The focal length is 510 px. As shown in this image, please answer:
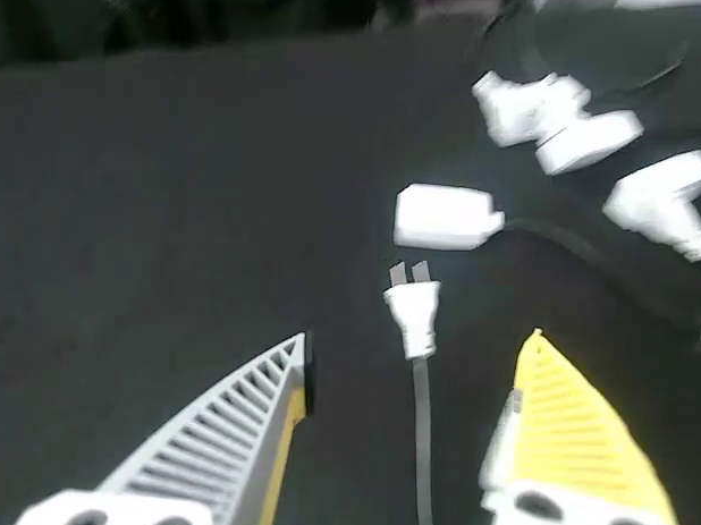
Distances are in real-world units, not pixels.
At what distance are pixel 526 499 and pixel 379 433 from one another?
0.548 feet

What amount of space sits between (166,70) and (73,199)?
116mm

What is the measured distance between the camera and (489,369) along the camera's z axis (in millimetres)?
253

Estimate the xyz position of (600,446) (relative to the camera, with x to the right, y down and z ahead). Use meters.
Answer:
(0.042, 0.031, 0.089)

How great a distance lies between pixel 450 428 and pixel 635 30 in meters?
0.32

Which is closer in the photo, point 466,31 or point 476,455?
point 476,455

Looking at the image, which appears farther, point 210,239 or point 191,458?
point 210,239

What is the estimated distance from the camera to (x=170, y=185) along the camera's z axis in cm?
31.1

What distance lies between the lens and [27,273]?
28.9cm

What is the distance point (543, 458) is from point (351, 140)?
26.6 centimetres

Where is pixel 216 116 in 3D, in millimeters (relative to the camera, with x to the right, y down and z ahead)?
(-89, -97, 340)

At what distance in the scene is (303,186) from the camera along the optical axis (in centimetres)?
31.1

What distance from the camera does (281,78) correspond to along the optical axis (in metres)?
0.35

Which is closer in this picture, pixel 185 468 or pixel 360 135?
pixel 185 468

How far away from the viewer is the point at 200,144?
0.33 meters

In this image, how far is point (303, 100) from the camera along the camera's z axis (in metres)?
0.34

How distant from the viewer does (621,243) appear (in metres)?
0.28

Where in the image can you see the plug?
(415, 312)
